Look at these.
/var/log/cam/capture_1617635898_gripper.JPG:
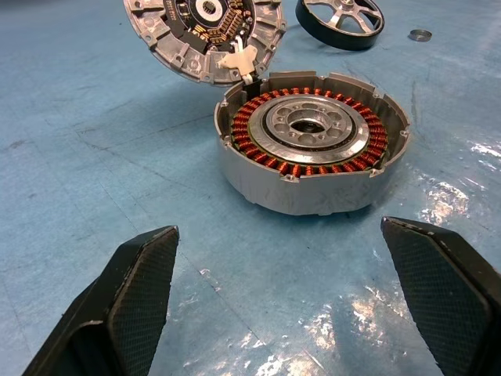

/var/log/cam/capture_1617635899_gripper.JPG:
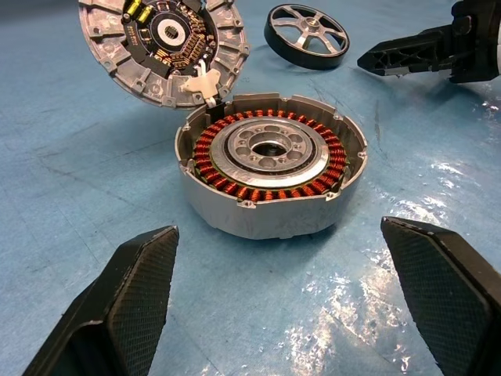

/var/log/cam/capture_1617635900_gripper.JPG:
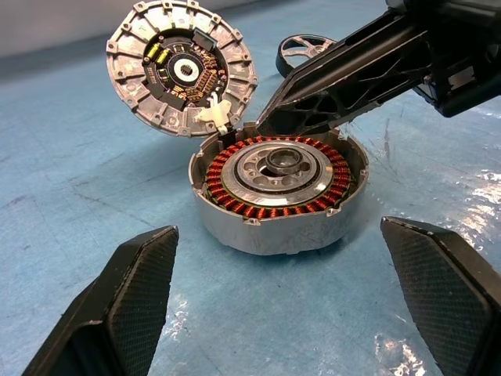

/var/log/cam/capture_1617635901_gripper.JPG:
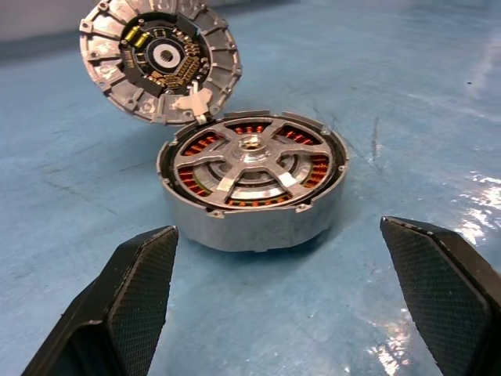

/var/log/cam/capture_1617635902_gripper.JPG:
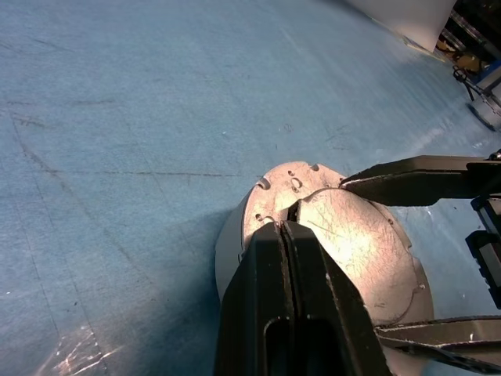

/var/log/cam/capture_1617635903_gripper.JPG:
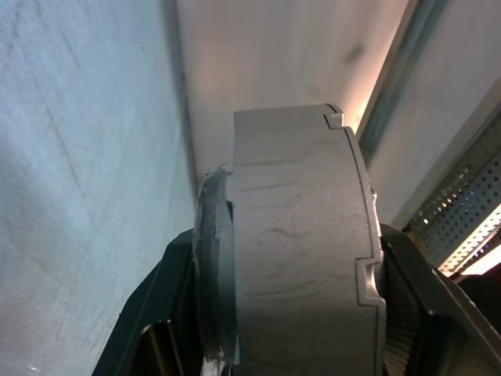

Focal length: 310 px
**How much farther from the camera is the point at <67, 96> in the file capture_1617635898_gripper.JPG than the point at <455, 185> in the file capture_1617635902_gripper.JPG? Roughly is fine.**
0.09 metres

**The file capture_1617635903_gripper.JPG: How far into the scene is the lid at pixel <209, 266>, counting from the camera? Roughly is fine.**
0.07 metres

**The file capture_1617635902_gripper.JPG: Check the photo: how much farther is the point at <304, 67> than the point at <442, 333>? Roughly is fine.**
0.22 metres

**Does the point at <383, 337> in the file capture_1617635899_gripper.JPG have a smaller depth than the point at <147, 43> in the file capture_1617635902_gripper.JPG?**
Yes

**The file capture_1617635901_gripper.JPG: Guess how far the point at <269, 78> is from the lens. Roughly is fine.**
0.31 metres

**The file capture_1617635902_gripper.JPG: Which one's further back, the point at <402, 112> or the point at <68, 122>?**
The point at <402, 112>

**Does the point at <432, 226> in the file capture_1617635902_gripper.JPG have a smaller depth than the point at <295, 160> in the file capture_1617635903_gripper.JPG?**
No

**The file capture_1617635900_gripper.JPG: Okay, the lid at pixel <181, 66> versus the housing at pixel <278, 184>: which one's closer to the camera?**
The housing

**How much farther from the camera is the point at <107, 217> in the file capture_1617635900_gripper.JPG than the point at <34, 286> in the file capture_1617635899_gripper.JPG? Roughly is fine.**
0.06 metres

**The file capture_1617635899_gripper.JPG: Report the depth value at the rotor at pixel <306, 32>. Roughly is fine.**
0.29 metres

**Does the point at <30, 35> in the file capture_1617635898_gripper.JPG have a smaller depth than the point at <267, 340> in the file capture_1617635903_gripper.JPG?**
No

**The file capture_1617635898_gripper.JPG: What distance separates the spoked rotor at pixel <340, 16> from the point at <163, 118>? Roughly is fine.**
0.19 metres

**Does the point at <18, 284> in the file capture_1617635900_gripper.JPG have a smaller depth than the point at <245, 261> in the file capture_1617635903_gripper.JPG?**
No

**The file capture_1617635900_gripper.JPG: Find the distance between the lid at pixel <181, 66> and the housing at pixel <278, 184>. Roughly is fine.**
0.10 metres

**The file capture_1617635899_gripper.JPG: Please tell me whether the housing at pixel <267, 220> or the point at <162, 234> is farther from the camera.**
The housing at pixel <267, 220>

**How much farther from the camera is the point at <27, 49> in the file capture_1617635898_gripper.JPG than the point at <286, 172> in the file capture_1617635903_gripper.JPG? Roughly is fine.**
0.21 metres

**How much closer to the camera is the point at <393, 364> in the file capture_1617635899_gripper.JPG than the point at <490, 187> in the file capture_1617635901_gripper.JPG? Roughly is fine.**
0.07 metres

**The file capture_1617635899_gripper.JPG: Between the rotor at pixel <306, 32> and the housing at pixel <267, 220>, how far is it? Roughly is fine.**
0.24 metres

